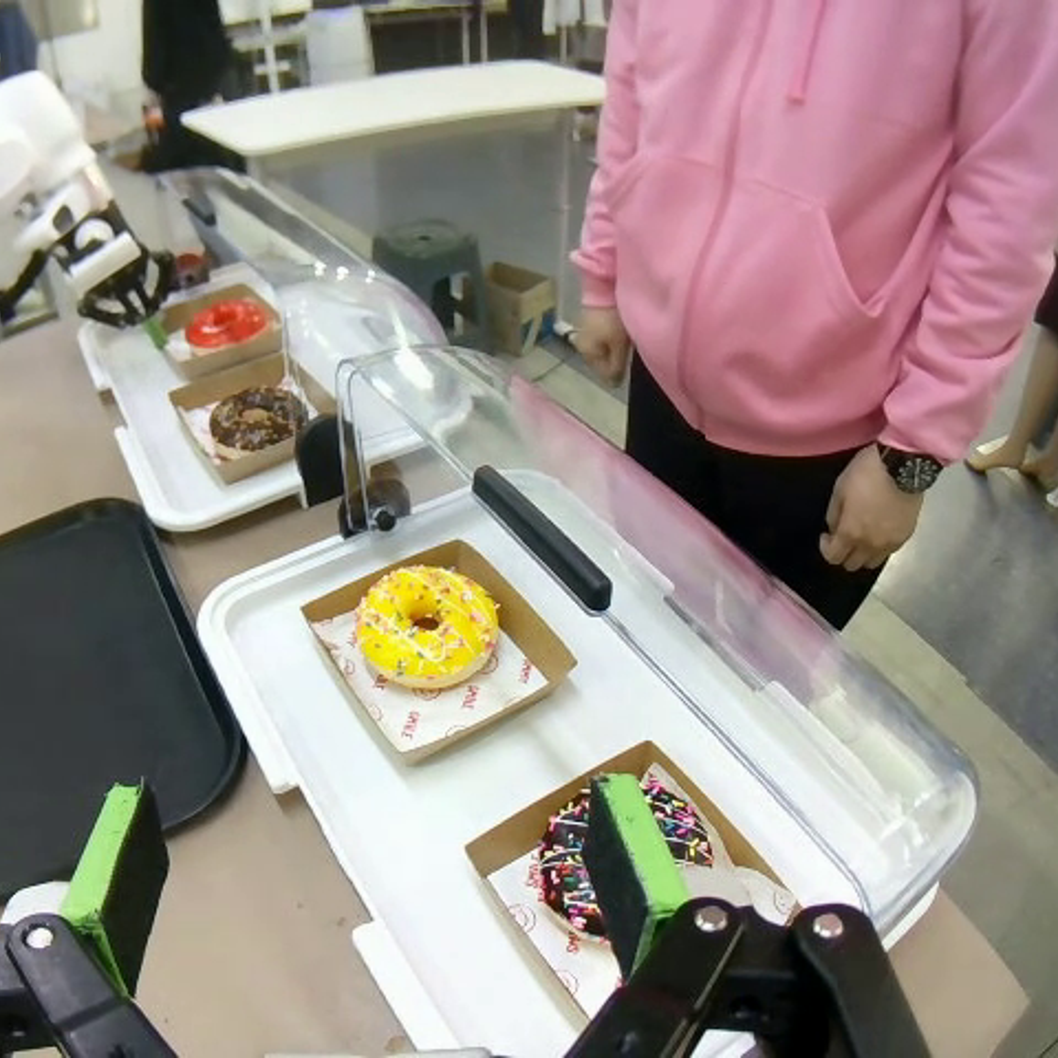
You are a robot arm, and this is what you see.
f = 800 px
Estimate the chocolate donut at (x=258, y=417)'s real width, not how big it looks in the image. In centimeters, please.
~9.0 cm.
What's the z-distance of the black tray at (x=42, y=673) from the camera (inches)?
~21.5 in.
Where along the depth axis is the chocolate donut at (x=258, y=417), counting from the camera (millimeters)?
~718 mm.
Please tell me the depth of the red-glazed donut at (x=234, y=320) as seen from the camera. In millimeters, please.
~851 mm.
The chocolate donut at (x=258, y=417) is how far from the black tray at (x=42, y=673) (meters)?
~0.304 m.
